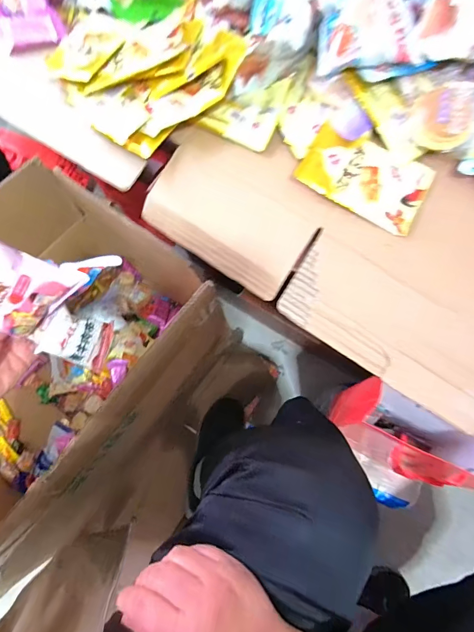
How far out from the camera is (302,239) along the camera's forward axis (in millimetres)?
449

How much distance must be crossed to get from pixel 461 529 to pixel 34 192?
1064 millimetres

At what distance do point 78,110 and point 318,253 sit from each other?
0.391 m

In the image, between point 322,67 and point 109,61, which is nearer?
point 322,67

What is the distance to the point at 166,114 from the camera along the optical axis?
0.461m

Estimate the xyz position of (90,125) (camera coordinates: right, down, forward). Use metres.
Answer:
(-0.205, -0.265, 0.499)

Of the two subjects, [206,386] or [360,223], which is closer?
[360,223]

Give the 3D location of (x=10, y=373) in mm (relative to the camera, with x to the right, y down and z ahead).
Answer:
(-267, 68, 421)

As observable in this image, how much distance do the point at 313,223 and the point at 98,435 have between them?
0.391 m

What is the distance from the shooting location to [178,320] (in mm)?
478

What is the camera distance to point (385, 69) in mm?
446

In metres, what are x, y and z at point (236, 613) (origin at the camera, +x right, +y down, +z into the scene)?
(-0.001, 0.221, 0.267)

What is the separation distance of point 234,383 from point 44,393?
440 mm

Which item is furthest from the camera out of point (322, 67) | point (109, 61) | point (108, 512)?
point (108, 512)

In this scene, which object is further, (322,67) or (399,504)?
(399,504)

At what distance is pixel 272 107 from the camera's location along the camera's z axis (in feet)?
1.583

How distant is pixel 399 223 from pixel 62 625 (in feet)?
1.811

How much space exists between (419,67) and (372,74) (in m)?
0.063

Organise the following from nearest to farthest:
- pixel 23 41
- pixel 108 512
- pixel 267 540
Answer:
1. pixel 267 540
2. pixel 23 41
3. pixel 108 512

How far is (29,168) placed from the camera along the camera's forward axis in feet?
1.791

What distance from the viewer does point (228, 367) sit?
872 millimetres

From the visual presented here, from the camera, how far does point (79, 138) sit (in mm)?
505

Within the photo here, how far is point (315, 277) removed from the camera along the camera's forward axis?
0.448 meters
